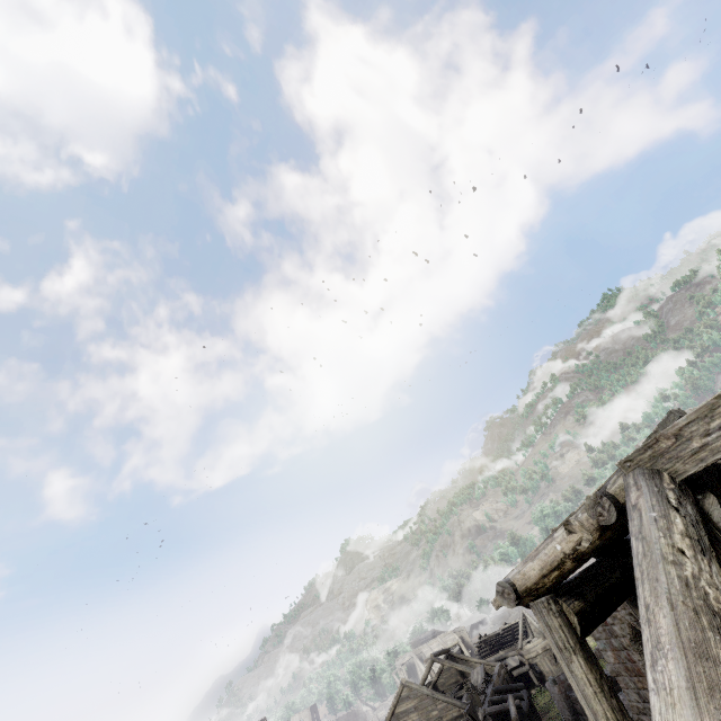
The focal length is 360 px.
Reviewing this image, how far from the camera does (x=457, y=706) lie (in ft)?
81.4

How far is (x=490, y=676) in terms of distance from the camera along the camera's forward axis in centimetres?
3123

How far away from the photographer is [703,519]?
307 cm

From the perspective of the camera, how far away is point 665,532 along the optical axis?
2.80 metres

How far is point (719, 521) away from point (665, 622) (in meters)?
1.78

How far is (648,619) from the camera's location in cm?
233

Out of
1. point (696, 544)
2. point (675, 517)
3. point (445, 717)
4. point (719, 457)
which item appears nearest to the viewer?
point (696, 544)

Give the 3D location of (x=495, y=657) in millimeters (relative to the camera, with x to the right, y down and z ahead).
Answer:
(16104, 35511, 43125)

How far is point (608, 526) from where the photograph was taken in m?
4.01

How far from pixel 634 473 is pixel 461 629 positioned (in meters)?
70.4

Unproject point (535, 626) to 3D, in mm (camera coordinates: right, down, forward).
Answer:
(21791, 33142, 44844)

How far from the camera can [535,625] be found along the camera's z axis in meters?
44.4

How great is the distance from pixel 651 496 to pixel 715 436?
30.2 inches

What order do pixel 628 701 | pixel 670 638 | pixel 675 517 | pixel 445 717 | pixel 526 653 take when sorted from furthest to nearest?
pixel 526 653
pixel 445 717
pixel 628 701
pixel 675 517
pixel 670 638

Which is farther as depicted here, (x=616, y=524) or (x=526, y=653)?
(x=526, y=653)

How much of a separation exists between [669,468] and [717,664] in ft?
6.35

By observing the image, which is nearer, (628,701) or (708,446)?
(708,446)

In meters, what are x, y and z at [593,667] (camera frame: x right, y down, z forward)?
(2.65, 3.50, 4.11)

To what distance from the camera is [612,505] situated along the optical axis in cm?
379

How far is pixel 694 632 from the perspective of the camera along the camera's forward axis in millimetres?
2078

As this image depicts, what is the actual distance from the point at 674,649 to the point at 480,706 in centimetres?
3279

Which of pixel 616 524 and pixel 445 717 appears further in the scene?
pixel 445 717

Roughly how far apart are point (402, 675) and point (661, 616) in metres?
71.5
